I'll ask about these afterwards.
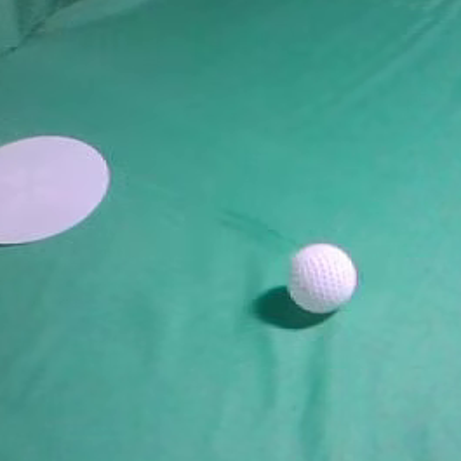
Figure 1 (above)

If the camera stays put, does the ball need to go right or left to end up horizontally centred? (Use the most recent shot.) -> Left.
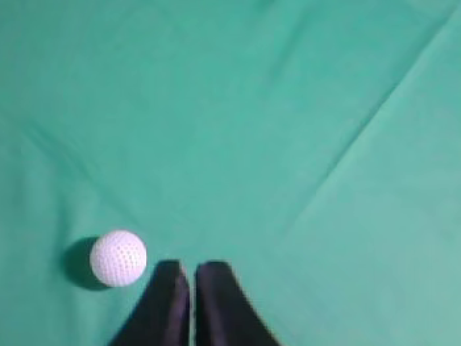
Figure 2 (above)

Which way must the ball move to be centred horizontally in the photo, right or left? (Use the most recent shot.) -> Right.
